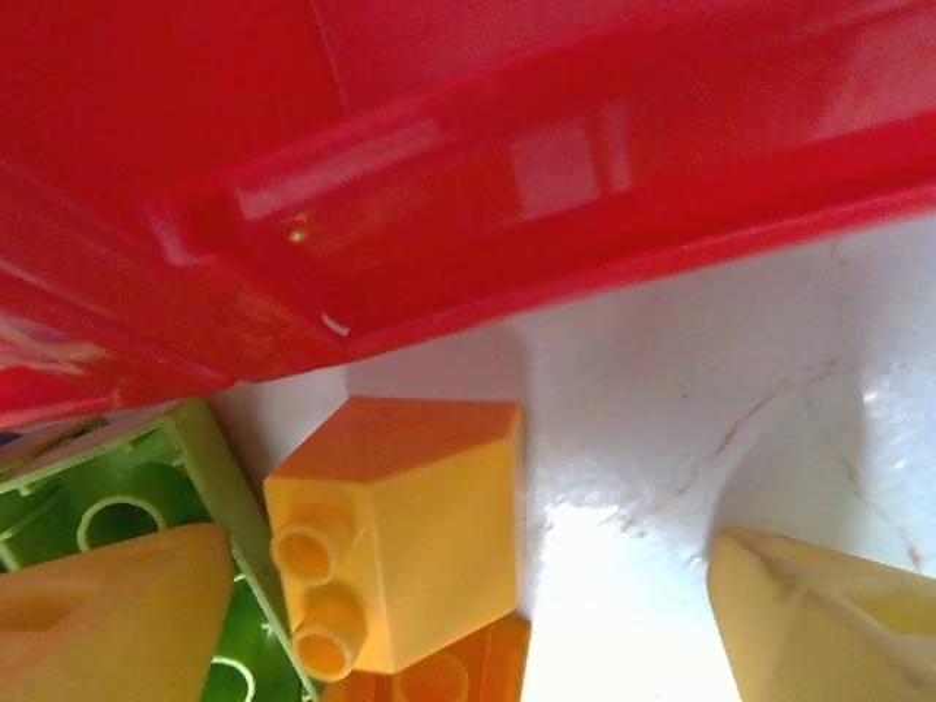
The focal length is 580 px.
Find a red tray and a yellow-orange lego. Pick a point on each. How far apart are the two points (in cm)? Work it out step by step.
Red tray: pixel (440, 220), depth ≈ 4.6 cm
Yellow-orange lego: pixel (402, 534), depth ≈ 7.8 cm
Gap across the image ≈ 3.6 cm
Depth gap = 7.8 - 4.6 = 3.2 cm
Distance = sqrt(gap across the image^2 + depth gap^2) = sqrt(3.6^2 + 3.2^2) = 4.8 cm
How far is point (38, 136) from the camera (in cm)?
3.6
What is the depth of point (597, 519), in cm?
10.0
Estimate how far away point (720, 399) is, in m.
0.09
